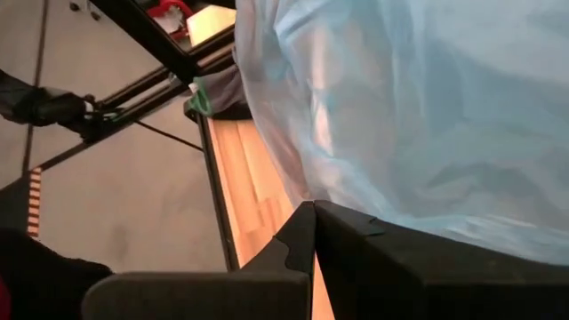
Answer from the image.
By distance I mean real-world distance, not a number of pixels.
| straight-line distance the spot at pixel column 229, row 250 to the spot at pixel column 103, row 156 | 70.9 in |
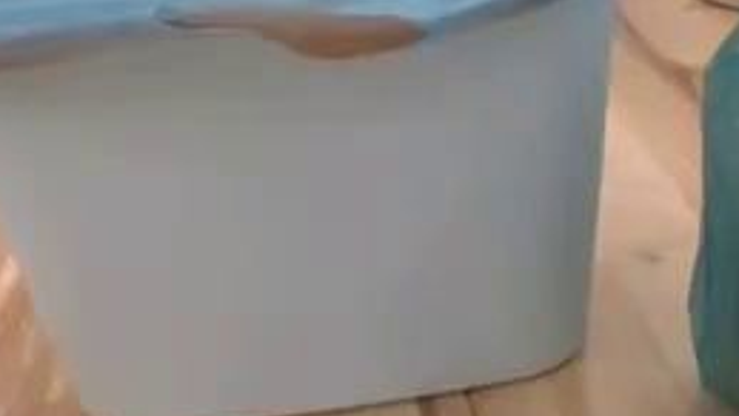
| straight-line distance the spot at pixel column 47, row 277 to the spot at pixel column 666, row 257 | 9.3 in |
